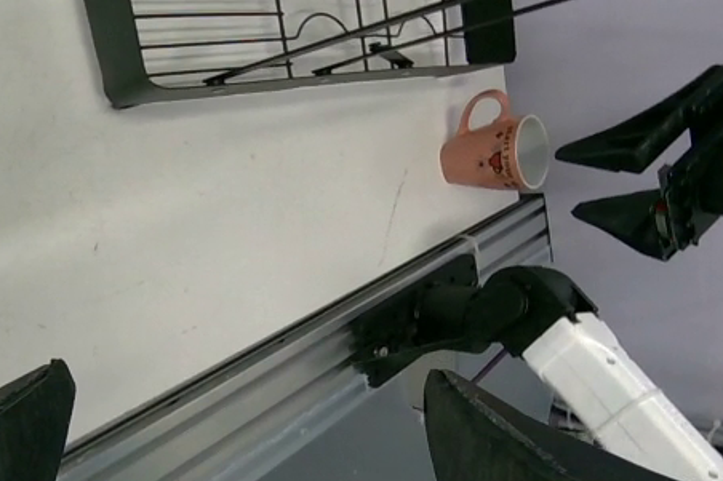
Could the gripper sweep through the whole right half of the photo and hit the mug? -> yes
If the left half of the photo were blacked out, could you still see the mug? -> yes
